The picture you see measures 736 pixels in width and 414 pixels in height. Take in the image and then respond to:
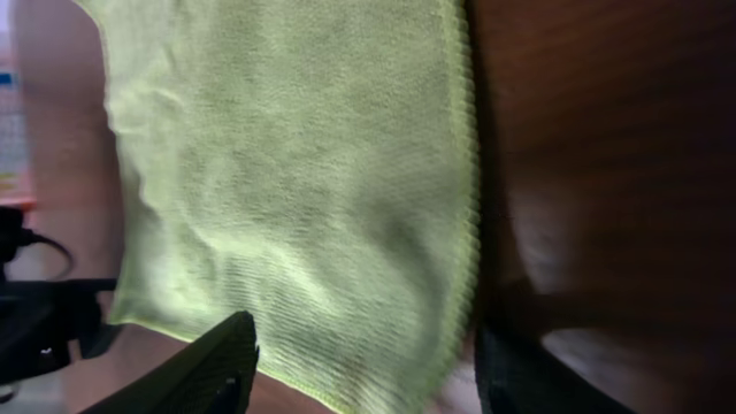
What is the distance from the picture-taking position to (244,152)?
15.5 centimetres

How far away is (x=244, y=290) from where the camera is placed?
169 mm

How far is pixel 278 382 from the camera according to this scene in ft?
0.541

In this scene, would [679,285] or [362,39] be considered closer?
[679,285]

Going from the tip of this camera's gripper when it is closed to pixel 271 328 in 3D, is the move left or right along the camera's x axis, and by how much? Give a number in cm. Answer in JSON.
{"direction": "left", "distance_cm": 3.8}

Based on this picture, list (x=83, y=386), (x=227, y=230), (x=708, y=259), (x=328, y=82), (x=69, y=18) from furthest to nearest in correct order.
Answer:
(x=83, y=386)
(x=69, y=18)
(x=227, y=230)
(x=328, y=82)
(x=708, y=259)

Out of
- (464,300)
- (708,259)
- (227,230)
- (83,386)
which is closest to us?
(708,259)

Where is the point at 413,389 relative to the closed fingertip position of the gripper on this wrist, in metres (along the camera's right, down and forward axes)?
(0.014, 0.017, 0.010)

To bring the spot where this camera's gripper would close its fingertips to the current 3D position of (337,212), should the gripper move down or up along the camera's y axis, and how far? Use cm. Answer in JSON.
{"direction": "up", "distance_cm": 3.2}

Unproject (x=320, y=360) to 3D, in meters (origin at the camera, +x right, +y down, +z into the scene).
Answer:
(-0.016, 0.056, 0.134)

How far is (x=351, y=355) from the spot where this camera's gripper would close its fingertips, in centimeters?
3.4

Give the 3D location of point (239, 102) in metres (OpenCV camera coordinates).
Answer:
(-0.052, -0.042, 0.154)

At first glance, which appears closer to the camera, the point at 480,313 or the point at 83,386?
the point at 480,313

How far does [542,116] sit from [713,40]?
0.093 feet

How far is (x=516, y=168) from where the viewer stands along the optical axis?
0.086 metres

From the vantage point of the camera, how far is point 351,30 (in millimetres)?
114

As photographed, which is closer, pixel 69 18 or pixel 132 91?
pixel 132 91

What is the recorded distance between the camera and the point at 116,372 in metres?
0.380

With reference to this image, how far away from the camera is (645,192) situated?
0.070 metres

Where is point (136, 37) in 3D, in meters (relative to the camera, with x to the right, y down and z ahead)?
(-0.143, -0.105, 0.231)

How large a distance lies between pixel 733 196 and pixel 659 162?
1.1 cm

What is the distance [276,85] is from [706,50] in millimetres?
120

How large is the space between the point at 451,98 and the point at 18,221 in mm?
359

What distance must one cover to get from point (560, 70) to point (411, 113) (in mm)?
38

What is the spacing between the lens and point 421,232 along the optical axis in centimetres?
10.5

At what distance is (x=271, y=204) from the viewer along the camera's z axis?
0.145 metres

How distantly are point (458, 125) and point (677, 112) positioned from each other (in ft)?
0.138
